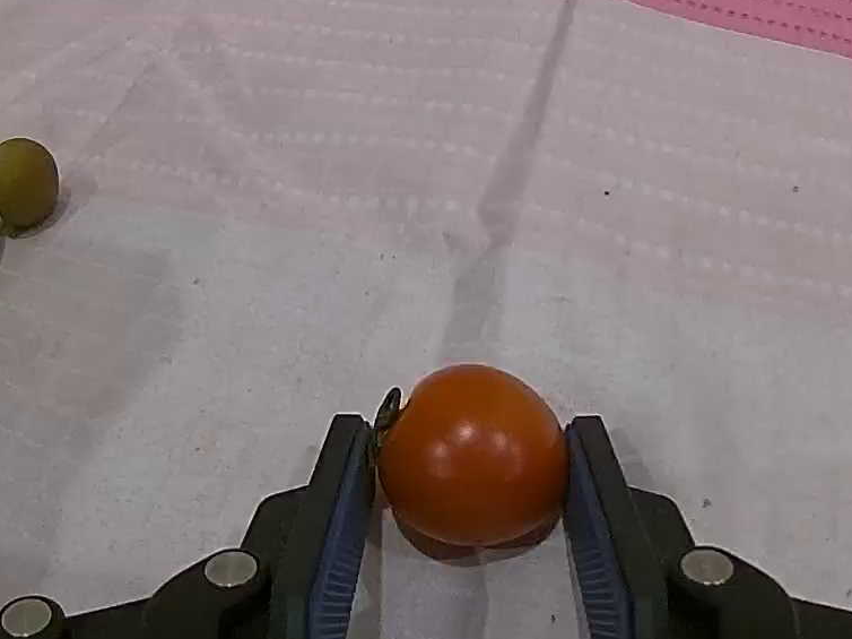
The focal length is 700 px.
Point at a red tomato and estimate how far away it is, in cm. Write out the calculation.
Position in the image: (472, 451)
Opposite edges: (379, 468), (565, 447)
Size in the image = sqrt((565 - 379)^2 + (468 - 447)^2) = 187 px
Physical size ≈ 3.0 cm
Distance from the camera = focal length * physical size / size in the image = 700 * 3.0 / 187 = 11.2 cm
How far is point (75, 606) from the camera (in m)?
0.107
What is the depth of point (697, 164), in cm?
18.1
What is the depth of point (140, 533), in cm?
11.8
